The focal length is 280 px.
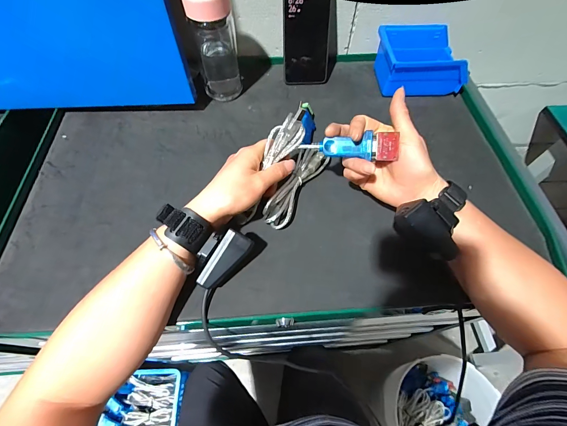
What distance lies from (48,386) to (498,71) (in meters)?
1.274

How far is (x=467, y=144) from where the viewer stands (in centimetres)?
43.9

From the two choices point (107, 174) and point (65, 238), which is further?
point (107, 174)

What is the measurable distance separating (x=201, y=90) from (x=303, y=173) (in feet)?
0.862

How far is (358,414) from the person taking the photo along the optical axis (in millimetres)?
607

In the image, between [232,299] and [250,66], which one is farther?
[250,66]

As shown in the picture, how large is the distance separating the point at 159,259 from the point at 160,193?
0.494ft

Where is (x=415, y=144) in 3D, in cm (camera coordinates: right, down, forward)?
(14.2, -7.4, 30.7)

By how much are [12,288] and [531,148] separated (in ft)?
4.071

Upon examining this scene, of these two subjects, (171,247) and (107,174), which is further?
(107,174)

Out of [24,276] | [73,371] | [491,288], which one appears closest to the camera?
[73,371]

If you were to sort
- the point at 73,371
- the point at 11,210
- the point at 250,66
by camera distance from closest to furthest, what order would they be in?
the point at 73,371 → the point at 11,210 → the point at 250,66

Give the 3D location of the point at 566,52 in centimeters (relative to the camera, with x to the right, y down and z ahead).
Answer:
(76.7, -43.6, 76.9)

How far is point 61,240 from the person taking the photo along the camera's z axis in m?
0.363

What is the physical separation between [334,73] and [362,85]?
0.199ft

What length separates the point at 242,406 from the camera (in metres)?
0.631

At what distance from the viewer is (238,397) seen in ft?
2.073

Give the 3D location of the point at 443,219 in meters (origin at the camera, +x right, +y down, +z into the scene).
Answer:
(0.163, 0.007, 0.290)

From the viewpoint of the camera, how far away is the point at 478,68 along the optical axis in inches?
37.94

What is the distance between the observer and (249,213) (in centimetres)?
37.2

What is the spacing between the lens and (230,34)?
16.73 inches

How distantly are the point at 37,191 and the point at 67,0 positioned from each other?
0.620 metres

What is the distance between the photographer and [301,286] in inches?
13.23
